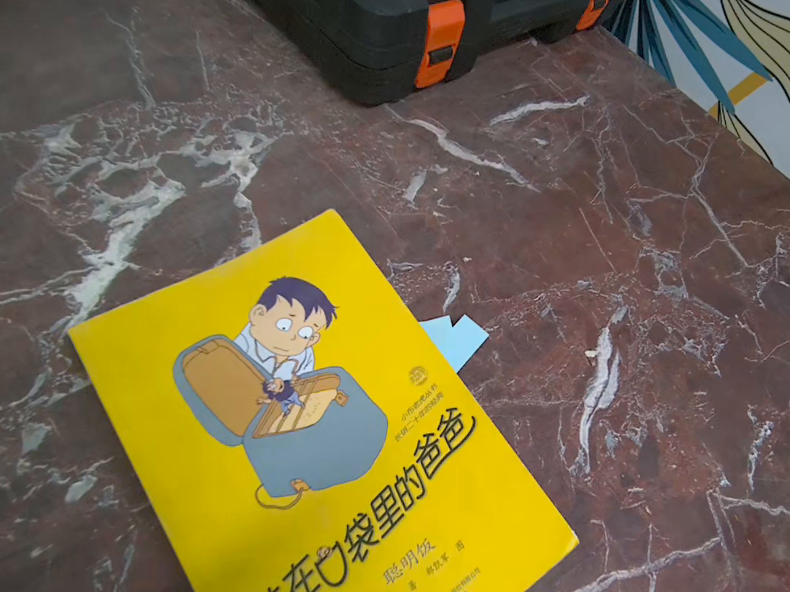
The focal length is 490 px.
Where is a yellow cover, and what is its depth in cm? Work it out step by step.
Pixel: (362, 521)
Edges: (183, 565), (486, 416)
Size in the image = sqrt((486 - 183)^2 + (565 - 416)^2) = 338 px
Physical size: about 14.5 cm
Depth = focal length * physical size / size in the image = 490 * 14.5 / 338 = 21.0 cm
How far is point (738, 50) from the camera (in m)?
0.523
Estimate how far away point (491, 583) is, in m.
0.215
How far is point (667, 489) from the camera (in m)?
0.286
